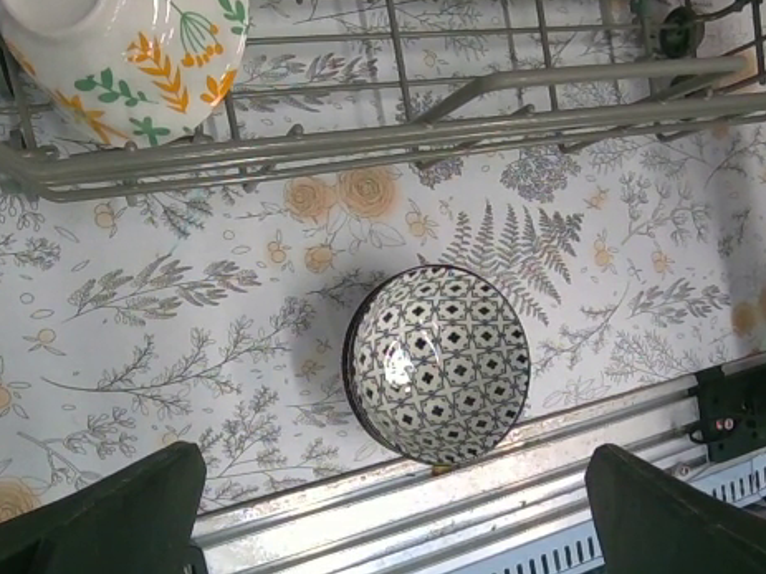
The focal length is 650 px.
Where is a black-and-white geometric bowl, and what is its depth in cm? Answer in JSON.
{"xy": [435, 356], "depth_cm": 36.7}
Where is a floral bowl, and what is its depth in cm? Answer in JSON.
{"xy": [134, 53], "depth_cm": 26.7}
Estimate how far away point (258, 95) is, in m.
0.369
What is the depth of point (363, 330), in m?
0.347
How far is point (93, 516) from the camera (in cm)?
10.1
